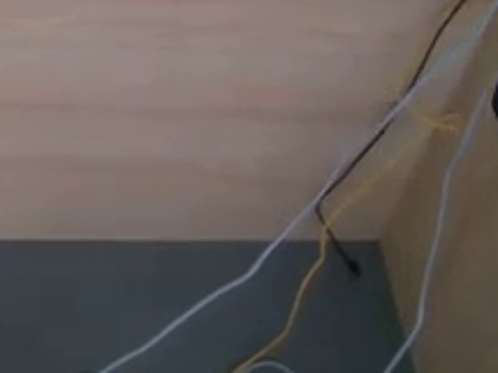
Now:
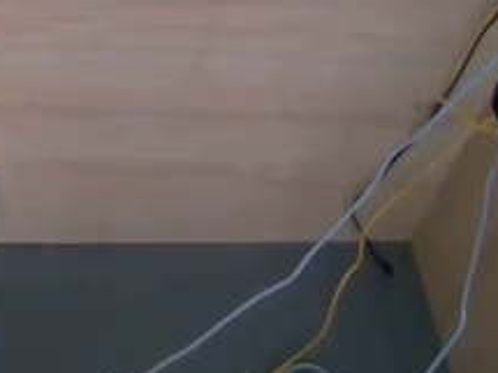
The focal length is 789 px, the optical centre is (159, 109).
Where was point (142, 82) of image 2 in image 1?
[101, 78]
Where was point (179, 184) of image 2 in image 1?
[143, 181]
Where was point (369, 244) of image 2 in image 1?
[335, 242]
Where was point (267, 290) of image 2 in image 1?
[232, 288]
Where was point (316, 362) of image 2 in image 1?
[279, 360]
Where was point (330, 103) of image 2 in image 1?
[290, 100]
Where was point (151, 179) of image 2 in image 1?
[115, 176]
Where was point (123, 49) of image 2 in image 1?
[81, 46]
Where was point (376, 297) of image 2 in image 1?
[340, 295]
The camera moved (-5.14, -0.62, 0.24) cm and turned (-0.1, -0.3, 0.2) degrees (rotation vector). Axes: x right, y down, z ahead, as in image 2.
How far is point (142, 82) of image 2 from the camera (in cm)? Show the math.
Match in image 1: (101, 78)
Lens distortion: small
With the camera's turn undone = (101, 78) rotated by (0.1, 0.3, -0.2) degrees = (105, 77)
Shift in x = 105 − 142 = -37 px
Pixels from centre = 105 − 159 = -54 px
Depth = (focal length × move right − pixels from centre × move ahead) ÷ shift = (789 × (-5.14) − (-54) × 0.24) ÷ (-37) = (-4055.46 − (-12.96)) ÷ (-37) = -4042.5 ÷ (-37) = 109.3 cm
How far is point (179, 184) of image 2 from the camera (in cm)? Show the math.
Match in image 1: (143, 181)
Lens distortion: small
With the camera's turn undone = (143, 181) rotated by (0.1, 0.3, -0.2) degrees = (147, 180)
Shift in x = 147 − 179 = -32 px
Pixels from centre = 147 − 159 = -12 px
Depth = (focal length × move right − pixels from centre × move ahead) ÷ shift = (789 × (-5.14) − (-12) × 0.24) ÷ (-32) = (-4055.46 − (-2.88)) ÷ (-32) = -4052.58 ÷ (-32) = 126.6 cm
